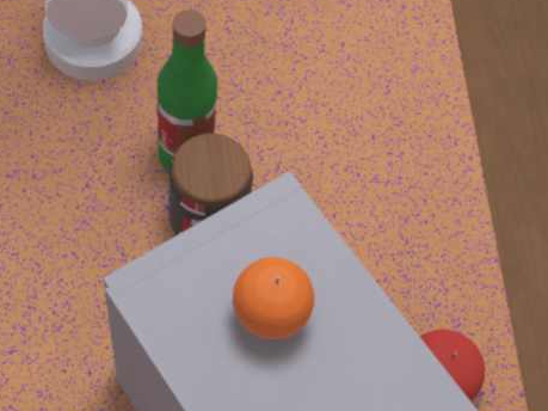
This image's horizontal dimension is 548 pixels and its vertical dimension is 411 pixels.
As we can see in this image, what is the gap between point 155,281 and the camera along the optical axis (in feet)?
2.714

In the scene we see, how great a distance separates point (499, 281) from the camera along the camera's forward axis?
110.3cm

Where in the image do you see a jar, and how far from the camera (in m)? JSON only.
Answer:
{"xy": [207, 179], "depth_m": 1.004}

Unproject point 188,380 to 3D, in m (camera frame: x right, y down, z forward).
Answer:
(-0.065, 0.133, 0.792)

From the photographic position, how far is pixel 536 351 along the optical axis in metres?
1.821

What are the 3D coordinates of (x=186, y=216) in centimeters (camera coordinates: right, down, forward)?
(-8.6, 1.1, 103.0)

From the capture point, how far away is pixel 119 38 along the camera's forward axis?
116.2 centimetres

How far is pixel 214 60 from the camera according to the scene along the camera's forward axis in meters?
1.202

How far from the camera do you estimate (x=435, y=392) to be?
0.806m

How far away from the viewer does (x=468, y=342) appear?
3.283 feet

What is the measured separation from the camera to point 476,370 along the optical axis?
0.988m

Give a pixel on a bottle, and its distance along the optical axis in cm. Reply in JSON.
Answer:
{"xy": [185, 89], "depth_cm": 99.1}
